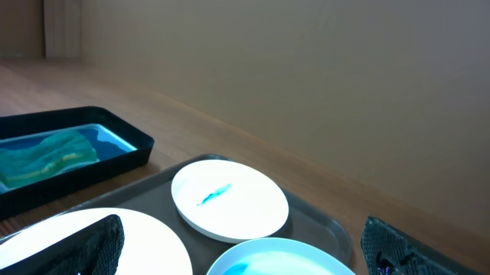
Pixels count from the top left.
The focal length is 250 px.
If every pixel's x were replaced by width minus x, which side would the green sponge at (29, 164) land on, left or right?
right
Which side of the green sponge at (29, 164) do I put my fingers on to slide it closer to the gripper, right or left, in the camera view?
left
